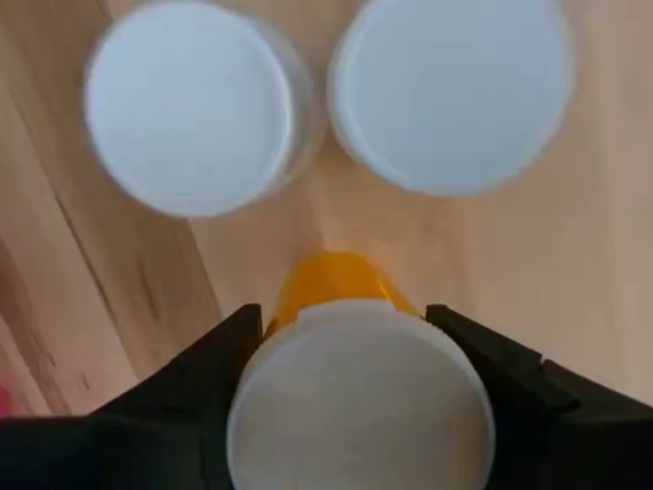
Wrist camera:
Which is farther from the spot the photo was taken from, the spot at <649, 267> or the spot at <44, 396>? Reply in plain English.
The spot at <44, 396> lies farther out.

Which is farther from the spot the photo was taken from, the spot at <399, 335> or the spot at <648, 380>? Reply in plain English.
The spot at <648, 380> lies farther out.

How far into the scene is the spot at <131, 271>, counting from the camera in meters? Reply in plain English.
Looks like 0.158 meters.

How much is the distance from the spot at <649, 267> to the spot at <44, 396> in meters? Reply in plain English.
Best guess: 0.232 meters.

What depth would a depth sensor at the camera report for the spot at <55, 132> in meters? Reply in plain English.
Its depth is about 0.144 meters.

Work out how far the spot at <648, 380> is from the spot at <22, 218>. (Unit: meters) Reply in plain English.
My estimate is 0.232 meters.

How far into the scene is the spot at <22, 218>, counting from the camera in meters? Reply in plain English.
0.154 meters or so.

